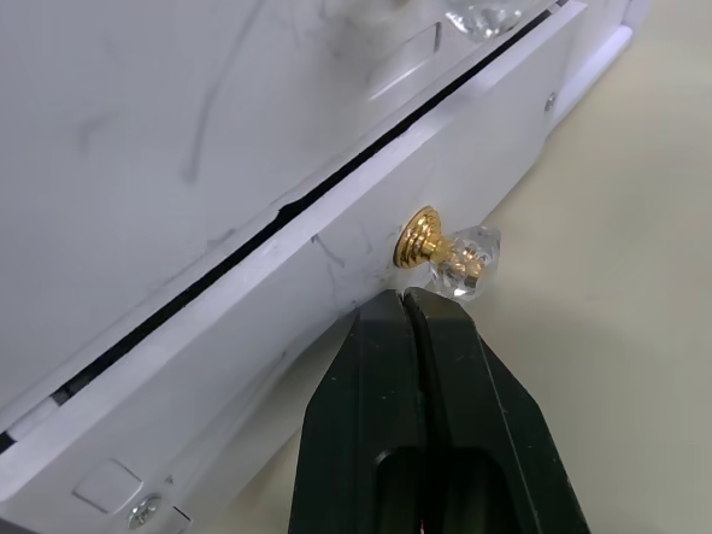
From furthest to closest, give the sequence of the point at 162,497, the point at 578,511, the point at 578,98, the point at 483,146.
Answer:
the point at 578,98, the point at 483,146, the point at 162,497, the point at 578,511

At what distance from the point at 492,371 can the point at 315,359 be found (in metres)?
0.036

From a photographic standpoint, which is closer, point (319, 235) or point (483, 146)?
point (319, 235)

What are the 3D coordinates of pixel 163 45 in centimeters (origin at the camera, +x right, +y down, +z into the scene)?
(-2.1, -2.4, 5.1)

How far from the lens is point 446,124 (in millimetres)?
87

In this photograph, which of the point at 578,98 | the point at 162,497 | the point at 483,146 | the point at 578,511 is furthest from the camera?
the point at 578,98

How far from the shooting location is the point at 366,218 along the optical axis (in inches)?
3.21

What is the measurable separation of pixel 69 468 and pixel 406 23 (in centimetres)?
7.7

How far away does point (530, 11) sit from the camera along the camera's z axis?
0.341ft

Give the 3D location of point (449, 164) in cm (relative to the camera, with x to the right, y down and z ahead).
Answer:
(1.9, -2.1, 9.7)

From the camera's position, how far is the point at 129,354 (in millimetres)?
62

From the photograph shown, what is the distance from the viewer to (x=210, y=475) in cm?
8.2

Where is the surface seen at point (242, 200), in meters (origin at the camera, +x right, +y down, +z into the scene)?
(-0.016, -0.009, 0.065)

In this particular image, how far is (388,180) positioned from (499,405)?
0.132 ft

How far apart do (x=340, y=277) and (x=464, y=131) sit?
4.0 centimetres

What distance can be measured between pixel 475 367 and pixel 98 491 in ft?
0.179

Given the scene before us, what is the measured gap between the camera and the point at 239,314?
0.224ft

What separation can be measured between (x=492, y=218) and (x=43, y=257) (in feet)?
0.435

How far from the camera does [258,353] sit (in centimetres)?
7.6

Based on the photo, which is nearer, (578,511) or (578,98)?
(578,511)

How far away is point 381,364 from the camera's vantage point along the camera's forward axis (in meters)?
0.068

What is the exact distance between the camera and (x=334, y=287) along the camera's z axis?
84 millimetres
